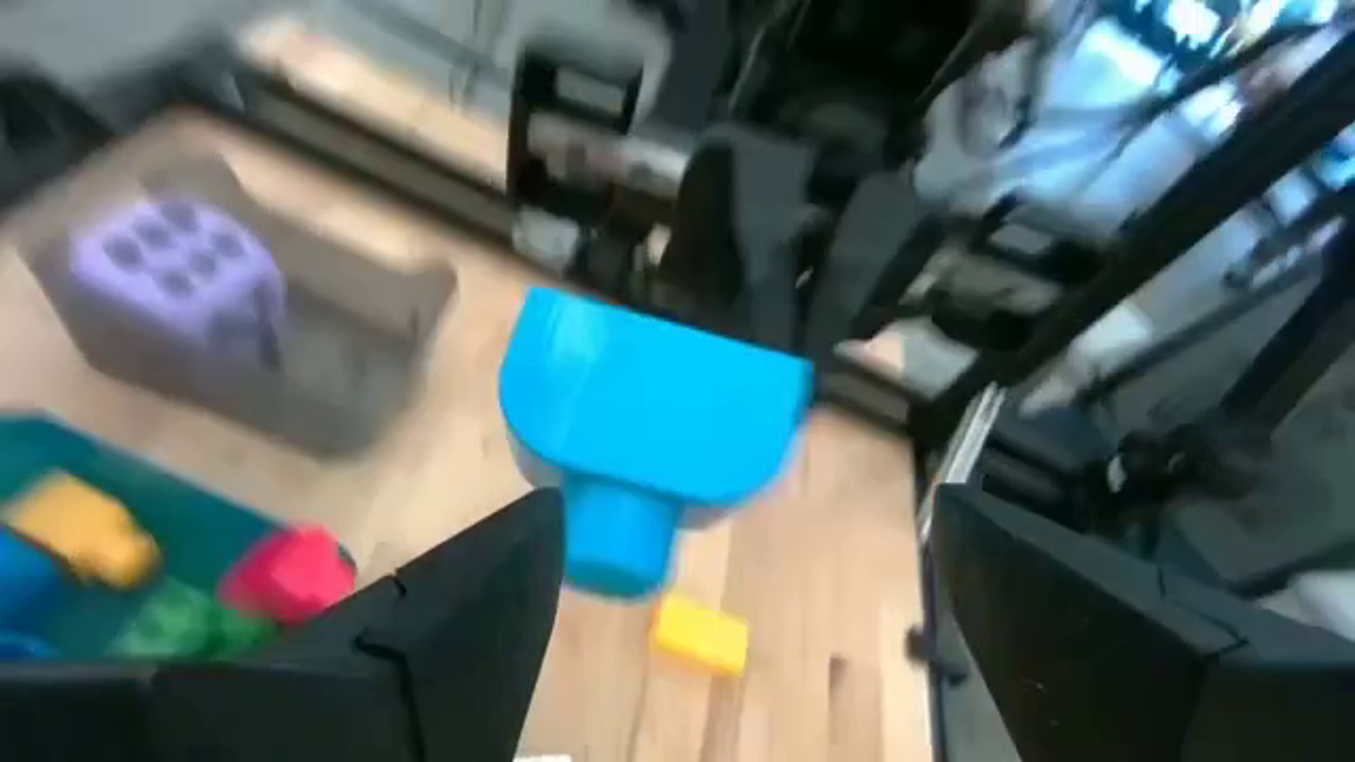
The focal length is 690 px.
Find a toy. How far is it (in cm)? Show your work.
Position in the image: (699, 633)
Opposite edges: (656, 616), (747, 653)
Size in pixels = √((747 − 656)² + (653 − 616)²) = 98 px
Real size ≈ 6.7 cm
Distance = focal length × real size / size in pixels = 690 × 6.7 / 98 = 47.2 cm
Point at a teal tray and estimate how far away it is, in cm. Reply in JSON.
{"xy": [204, 528], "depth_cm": 35.3}
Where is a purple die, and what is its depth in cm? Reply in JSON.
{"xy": [172, 261], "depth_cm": 37.9}
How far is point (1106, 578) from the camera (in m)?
0.07
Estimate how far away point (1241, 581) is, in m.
1.29
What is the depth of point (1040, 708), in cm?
8.0
